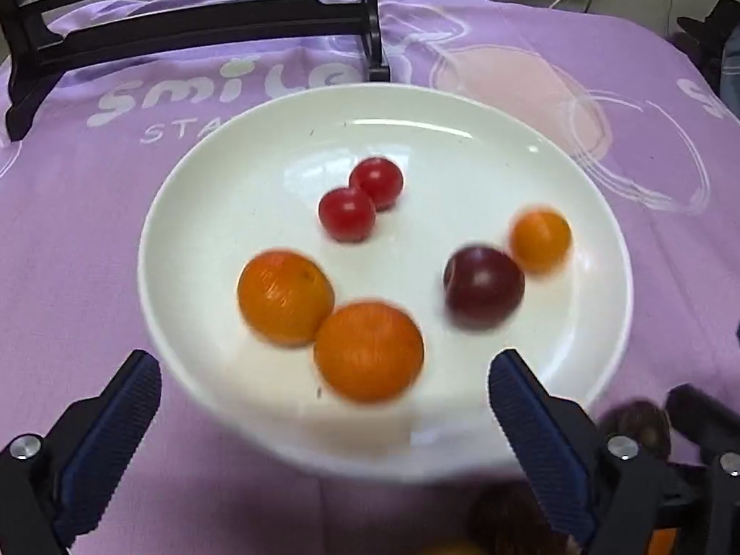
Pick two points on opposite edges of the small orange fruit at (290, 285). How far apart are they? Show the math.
Physical span ~ 3.9 cm
Opposite edges: (258, 335), (308, 258)
Span in pixels = sqrt((308 - 258)**2 + (335 - 258)**2) = 92 px
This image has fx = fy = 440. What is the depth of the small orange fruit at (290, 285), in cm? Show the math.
Depth = focal length * physical span / span in pixels = 440 * 3.9 / 92 = 18.7 cm
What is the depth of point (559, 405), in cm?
8.2
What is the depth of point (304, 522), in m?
0.154
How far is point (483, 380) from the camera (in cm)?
18.6
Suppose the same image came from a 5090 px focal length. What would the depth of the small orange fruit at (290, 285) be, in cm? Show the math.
Depth = focal length * physical span / span in pixels = 5090 * 3.9 / 92 = 215.8 cm
